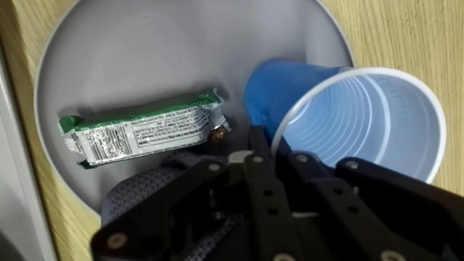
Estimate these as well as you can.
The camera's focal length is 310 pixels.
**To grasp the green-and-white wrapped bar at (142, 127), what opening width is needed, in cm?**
4.1 cm

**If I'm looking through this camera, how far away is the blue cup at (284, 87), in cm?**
17.0 cm

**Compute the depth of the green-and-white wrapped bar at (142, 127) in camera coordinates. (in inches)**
9.5 in

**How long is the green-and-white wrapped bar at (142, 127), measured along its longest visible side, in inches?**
5.2 in

